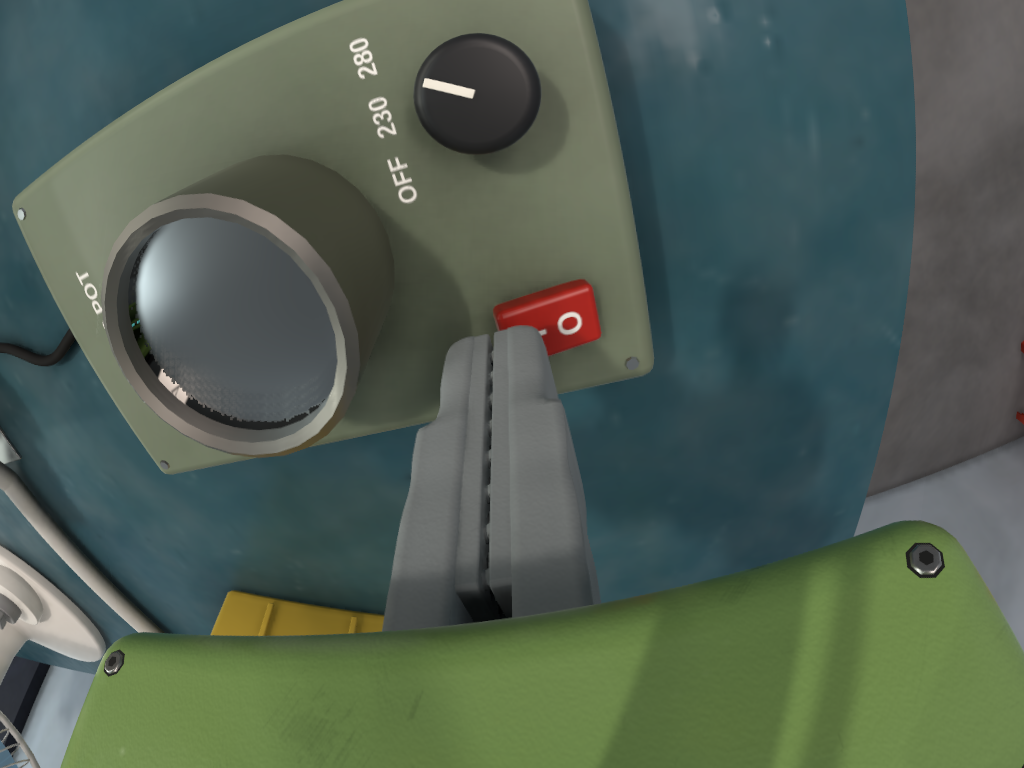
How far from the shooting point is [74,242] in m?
0.13

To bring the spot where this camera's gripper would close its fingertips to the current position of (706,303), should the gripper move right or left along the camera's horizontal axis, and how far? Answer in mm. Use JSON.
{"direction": "right", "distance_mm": 81}

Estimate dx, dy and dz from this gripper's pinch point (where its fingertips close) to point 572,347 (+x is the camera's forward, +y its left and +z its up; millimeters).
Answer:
(4, -20, -4)

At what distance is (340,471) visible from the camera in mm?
251

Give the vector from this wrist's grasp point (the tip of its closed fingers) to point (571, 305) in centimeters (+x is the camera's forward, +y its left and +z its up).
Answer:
(-0.4, -1.9, 0.7)

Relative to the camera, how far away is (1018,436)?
130.0 cm

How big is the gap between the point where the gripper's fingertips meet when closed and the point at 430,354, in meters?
0.03

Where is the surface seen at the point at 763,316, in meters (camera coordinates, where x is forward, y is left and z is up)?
(0.207, -0.107, 0.029)

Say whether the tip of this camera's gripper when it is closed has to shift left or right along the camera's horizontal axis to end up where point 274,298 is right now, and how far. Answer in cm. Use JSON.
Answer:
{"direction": "left", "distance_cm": 4.9}

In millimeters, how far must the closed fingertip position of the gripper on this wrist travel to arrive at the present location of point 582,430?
105

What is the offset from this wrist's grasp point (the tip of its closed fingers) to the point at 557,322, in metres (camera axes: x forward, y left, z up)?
(-0.002, -0.015, 0.003)

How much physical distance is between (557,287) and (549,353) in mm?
19

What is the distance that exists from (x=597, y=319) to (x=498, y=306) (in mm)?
28

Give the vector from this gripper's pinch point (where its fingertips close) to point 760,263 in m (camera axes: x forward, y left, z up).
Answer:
(0.048, -0.102, 0.034)

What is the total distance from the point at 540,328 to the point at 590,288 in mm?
17

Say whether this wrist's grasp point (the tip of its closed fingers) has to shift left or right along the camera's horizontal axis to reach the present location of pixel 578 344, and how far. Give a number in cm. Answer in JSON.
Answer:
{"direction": "right", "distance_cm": 2.1}

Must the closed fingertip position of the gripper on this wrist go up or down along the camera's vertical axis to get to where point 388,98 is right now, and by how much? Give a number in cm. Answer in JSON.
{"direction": "up", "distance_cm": 5.7}

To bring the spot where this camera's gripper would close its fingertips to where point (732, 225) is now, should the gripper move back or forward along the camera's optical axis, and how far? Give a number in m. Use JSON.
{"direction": "forward", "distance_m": 0.039}

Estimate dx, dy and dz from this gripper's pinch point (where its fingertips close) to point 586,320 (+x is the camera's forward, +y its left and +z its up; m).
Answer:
(0.000, -0.023, 0.004)

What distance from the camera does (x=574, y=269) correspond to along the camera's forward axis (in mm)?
143
